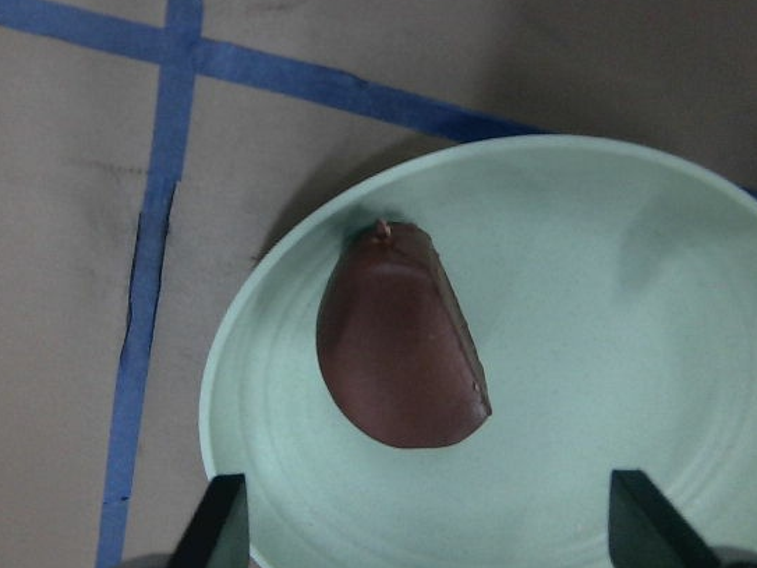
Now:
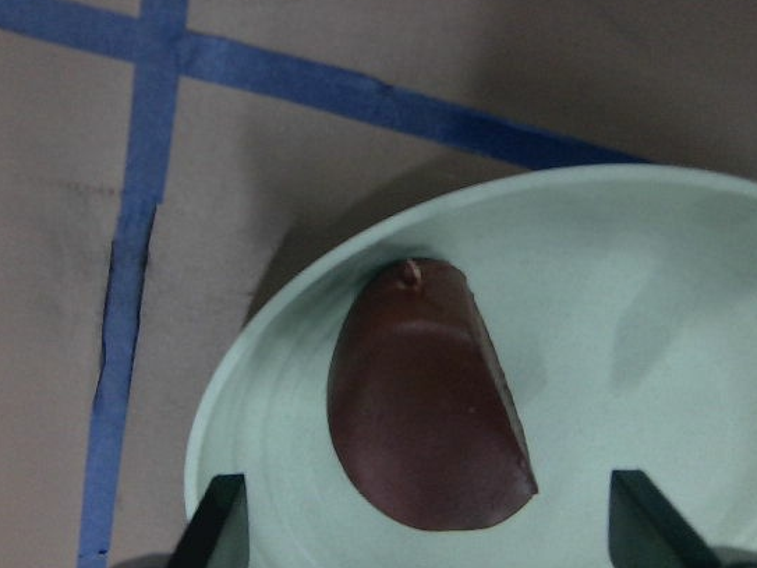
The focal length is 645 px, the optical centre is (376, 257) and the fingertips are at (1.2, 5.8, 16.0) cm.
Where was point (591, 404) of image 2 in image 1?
[543, 351]
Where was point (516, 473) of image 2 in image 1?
[472, 396]
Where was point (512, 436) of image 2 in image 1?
[469, 364]
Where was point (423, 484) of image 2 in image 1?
[398, 407]
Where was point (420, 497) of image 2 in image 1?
[395, 418]
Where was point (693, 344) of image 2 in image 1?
[626, 297]
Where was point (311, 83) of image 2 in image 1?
[301, 79]
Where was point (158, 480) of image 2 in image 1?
[174, 429]
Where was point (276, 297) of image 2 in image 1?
[272, 252]
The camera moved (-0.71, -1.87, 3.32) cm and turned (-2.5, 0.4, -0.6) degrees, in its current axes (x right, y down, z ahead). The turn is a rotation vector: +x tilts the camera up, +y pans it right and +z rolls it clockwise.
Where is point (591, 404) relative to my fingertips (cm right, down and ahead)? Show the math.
Same point in image 1: (543, 351)
Lens distortion: small
Corrected for the turn = (543, 351) rotated by (2.5, -0.4, 0.6) degrees = (536, 324)
Shift in y = 324 - 404 = -80 px
Pixels from centre = 324 - 257 = 67 px
Depth = (focal length * move down - pixels from centre * move ahead) / shift = (645 * (-1.87) - 67 * 3.32) / (-80) = (-1206.15 - 222.44) / (-80) = -1428.59 / (-80) = 17.9 cm
Right of the camera = (x - centre x) * depth / focal length = (591 - 376) * 17.9 / 645 = 6.0 cm
Down from the camera = (y - centre y) * depth / focal length = (404 - 257) * 17.9 / 645 = 4.1 cm
From the fingertips = (right, down, depth) - fingertips = (6.0, 4.1, 17.9) - (1.2, 5.8, 16.0) = (4.8, -1.7, 1.9) cm
If I closed now, would that point be between the fingertips? no
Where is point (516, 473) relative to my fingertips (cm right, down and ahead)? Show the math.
Same point in image 1: (472, 396)
Lens distortion: small
Corrected for the turn = (472, 396) rotated by (2.5, -0.4, 0.6) degrees = (465, 368)
Shift in y = 368 - 473 = -105 px
Pixels from centre = 368 - 257 = 111 px
Depth = (focal length * move down - pixels from centre * move ahead) / shift = (645 * (-1.87) - 111 * 3.32) / (-105) = (-1206.15 - 368.52) / (-105) = -1574.67 / (-105) = 15.0 cm
Right of the camera = (x - centre x) * depth / focal length = (516 - 376) * 15.0 / 645 = 3.3 cm
Down from the camera = (y - centre y) * depth / focal length = (473 - 257) * 15.0 / 645 = 5.0 cm
From the fingertips = (right, down, depth) - fingertips = (3.3, 5.0, 15.0) - (1.2, 5.8, 16.0) = (2.1, -0.8, -1.0) cm
If I closed now, would that point be between the fingertips? maybe
